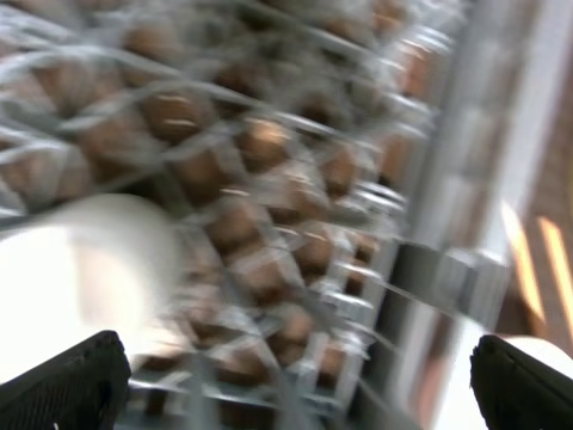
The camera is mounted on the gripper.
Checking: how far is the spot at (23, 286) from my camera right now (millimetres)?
124 millimetres.
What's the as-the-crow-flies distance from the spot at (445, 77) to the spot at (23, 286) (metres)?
That's roughly 0.244 metres.
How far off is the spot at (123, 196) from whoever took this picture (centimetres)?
The camera is 22.3 centimetres from the spot at (123, 196).
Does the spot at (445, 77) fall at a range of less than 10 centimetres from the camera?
No
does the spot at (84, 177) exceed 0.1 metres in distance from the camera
Yes
